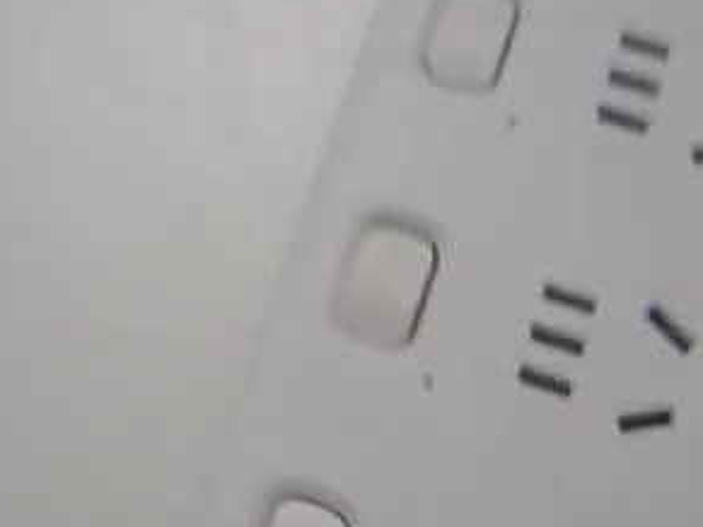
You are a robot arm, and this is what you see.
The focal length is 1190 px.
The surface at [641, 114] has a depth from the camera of 19.1 centimeters.
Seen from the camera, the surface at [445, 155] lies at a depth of 18.9 centimeters.
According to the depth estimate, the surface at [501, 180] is 18.7 centimeters from the camera.
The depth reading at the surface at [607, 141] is 18.9 centimeters.
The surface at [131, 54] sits 22.8 centimeters from the camera.
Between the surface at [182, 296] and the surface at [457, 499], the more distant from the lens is the surface at [182, 296].
